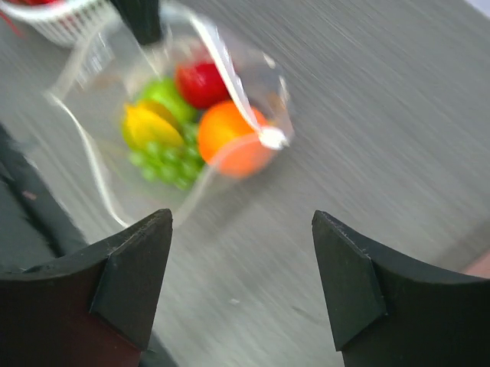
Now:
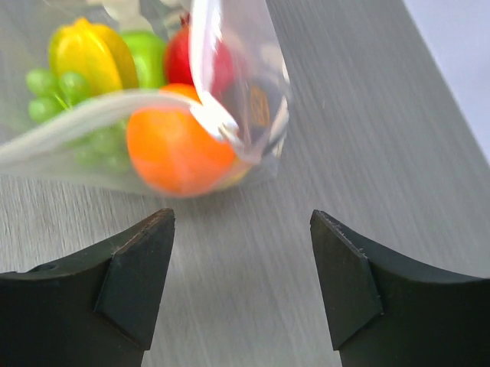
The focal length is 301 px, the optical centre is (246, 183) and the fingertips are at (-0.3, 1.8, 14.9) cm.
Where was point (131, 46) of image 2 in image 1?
[159, 101]
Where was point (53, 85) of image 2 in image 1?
[145, 155]
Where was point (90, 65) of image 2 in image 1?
[152, 131]
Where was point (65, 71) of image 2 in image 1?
[145, 144]
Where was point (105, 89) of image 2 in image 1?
[170, 139]
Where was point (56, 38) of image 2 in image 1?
[126, 131]
